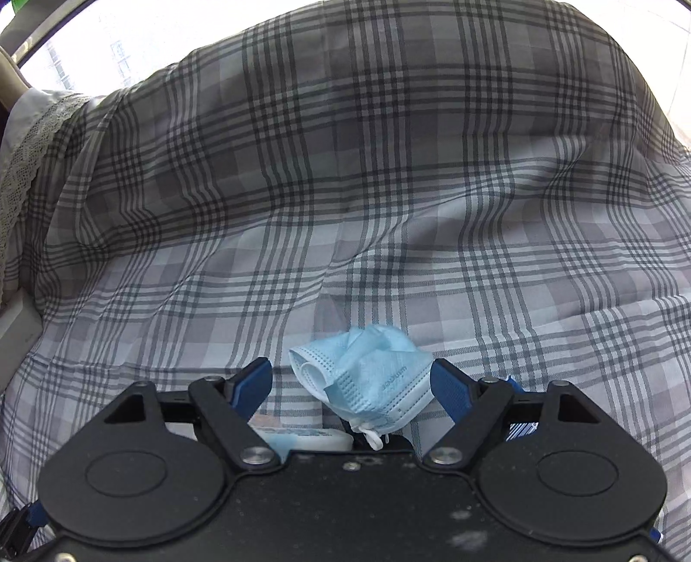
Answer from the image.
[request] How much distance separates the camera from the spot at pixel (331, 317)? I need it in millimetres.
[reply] around 238mm
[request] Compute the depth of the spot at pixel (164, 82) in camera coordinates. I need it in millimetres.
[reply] around 243mm
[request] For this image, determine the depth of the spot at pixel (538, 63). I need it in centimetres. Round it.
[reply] around 21cm
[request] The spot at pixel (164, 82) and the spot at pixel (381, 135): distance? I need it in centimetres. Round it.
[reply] around 23cm
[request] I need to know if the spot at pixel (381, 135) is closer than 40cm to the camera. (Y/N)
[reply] Y
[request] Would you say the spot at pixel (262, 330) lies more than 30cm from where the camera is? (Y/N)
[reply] N
